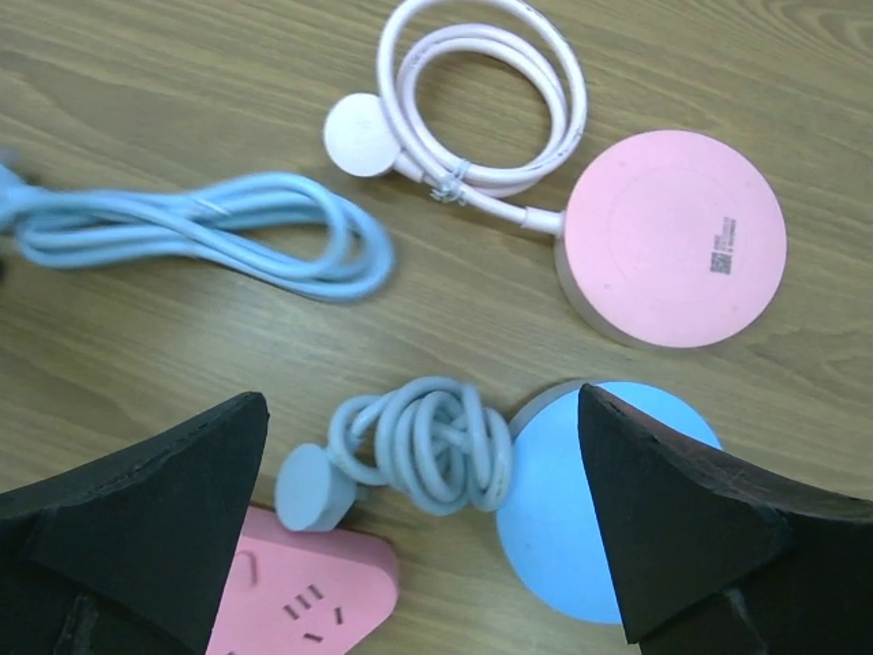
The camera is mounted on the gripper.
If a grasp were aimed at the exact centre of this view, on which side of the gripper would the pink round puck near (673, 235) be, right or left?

right

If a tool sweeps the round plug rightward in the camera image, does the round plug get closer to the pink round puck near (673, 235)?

yes

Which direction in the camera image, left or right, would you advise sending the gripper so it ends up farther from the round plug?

right

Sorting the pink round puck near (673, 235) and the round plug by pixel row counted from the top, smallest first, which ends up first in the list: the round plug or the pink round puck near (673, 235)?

the pink round puck

